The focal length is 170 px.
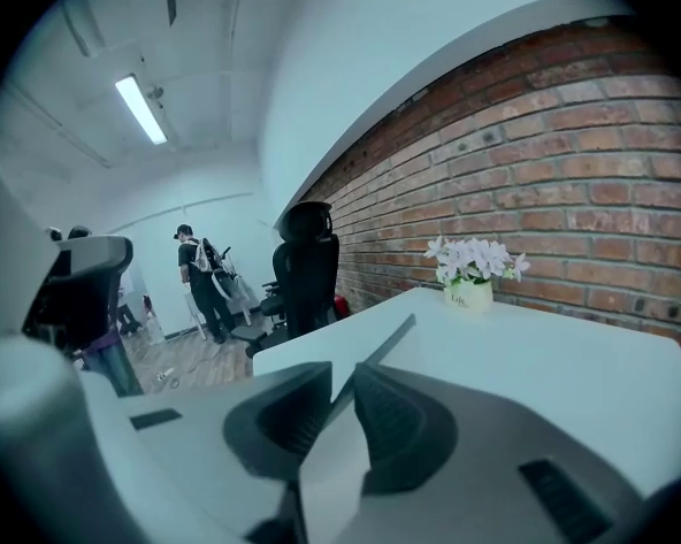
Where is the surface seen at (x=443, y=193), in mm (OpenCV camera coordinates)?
(340, -261, 494)

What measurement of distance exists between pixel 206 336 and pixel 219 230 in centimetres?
176.6

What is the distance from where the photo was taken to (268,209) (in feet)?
9.448

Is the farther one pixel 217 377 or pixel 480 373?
pixel 217 377

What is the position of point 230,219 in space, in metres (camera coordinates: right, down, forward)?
(-1.927, -0.937, 2.669)

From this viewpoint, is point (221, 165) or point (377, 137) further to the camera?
point (221, 165)

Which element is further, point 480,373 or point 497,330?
point 497,330

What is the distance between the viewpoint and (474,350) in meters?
0.257

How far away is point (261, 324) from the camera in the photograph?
94.95 inches

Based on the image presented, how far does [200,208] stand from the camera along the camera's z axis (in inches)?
94.82

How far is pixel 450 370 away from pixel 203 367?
7.467 feet

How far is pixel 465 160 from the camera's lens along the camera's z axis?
0.395 m

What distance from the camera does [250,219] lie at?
2828 mm

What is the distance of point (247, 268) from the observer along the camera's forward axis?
2849mm

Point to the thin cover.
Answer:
(390,342)

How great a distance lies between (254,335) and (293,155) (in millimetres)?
1304

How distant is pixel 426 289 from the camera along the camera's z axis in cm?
60.1

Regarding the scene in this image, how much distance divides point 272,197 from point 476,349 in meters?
2.704
